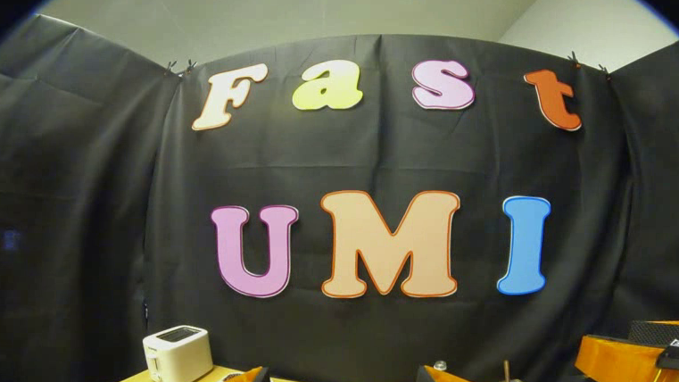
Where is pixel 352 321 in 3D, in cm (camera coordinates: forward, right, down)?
(67.7, 3.5, 38.7)

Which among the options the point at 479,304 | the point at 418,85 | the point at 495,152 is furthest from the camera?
the point at 418,85

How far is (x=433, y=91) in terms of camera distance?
0.777m

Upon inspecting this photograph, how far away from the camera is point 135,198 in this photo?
0.931m

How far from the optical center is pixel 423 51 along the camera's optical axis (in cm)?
83.3

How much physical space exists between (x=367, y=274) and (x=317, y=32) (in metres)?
1.044

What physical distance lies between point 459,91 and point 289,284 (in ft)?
2.650

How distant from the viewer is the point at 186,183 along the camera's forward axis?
0.936 m

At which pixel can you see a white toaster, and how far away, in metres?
(178, 354), 0.562 metres

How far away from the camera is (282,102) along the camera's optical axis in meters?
0.915

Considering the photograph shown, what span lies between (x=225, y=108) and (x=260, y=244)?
1.992ft

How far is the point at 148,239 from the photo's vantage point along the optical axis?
36.13 inches

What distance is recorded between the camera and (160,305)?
827 mm

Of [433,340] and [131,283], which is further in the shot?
[131,283]

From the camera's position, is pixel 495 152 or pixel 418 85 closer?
pixel 495 152

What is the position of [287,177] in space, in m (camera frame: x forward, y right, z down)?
(0.819, -0.149, -0.048)

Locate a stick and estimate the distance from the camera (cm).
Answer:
(507,369), 48.8 cm

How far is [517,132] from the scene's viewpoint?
69.5cm

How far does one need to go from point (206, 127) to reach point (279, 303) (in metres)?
0.770
